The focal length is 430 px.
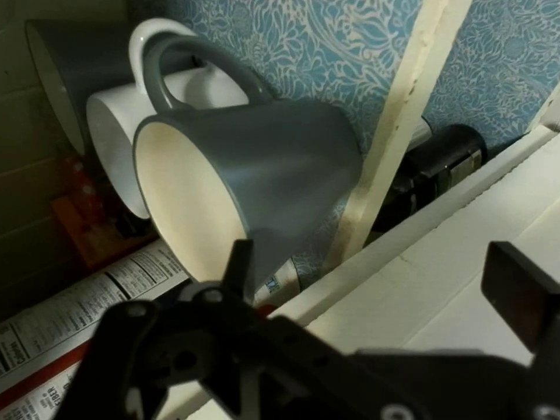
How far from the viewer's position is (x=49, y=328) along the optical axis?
0.914 ft

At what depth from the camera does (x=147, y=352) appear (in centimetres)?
10.0

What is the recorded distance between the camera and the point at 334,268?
30.9 centimetres

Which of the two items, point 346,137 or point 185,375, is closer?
point 185,375

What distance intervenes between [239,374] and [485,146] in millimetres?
481

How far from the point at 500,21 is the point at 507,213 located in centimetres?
22.6

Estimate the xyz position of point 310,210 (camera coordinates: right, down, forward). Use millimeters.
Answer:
(15, 0, 214)

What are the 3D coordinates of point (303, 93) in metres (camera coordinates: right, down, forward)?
(0.014, -0.072, 0.262)

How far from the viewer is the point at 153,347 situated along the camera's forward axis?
0.344 ft

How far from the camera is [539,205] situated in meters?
0.339

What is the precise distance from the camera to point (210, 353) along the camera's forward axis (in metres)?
0.116

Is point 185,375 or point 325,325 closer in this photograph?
point 185,375

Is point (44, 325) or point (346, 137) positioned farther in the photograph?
point (44, 325)

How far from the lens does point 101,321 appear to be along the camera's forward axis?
0.105 meters

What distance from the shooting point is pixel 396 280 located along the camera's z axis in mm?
271

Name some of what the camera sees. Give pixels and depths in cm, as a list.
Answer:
- white mug (112, 117): 25.2 cm
- white container (54, 332): 27.7 cm

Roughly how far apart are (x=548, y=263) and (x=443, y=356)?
0.836 feet

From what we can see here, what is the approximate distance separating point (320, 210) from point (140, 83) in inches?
5.10
